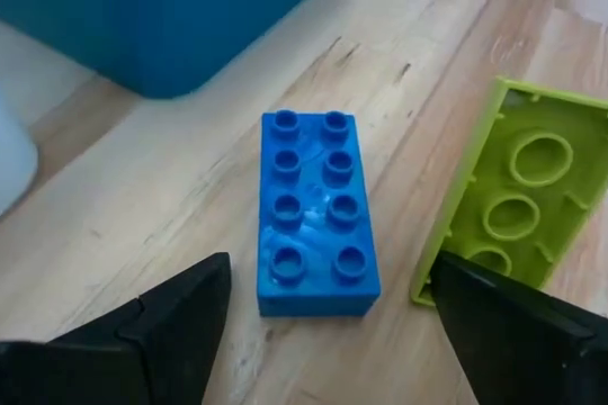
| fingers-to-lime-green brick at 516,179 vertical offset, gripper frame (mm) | 31 up |
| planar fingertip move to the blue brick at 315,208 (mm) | 6 to the left / 19 up |
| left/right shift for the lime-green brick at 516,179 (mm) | 43 to the right |
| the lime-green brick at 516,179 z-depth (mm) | 90 |
